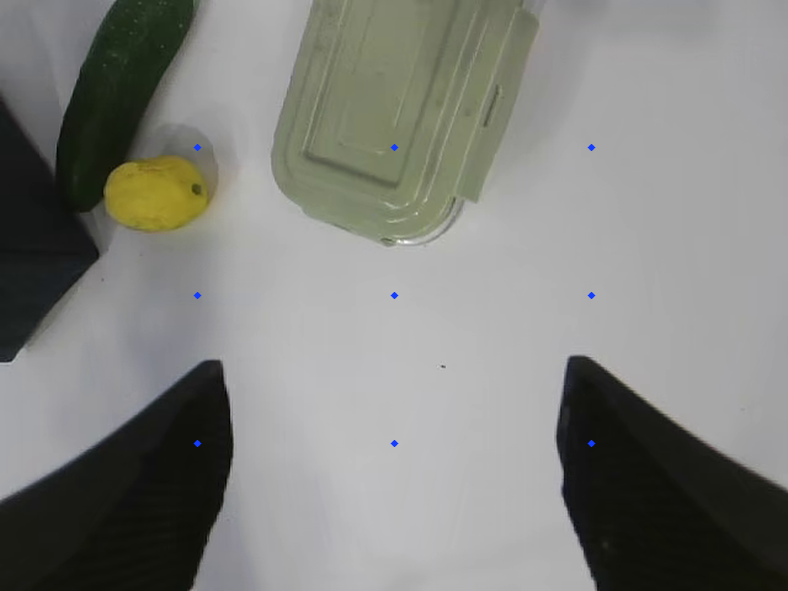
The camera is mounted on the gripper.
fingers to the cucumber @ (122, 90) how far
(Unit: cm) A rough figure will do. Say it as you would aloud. Thirty-four centimetres.
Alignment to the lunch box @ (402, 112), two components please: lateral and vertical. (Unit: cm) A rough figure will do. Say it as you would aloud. Right by one centimetre, up by three centimetres.
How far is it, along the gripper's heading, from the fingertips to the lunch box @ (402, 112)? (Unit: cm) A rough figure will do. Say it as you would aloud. Seventeen centimetres.
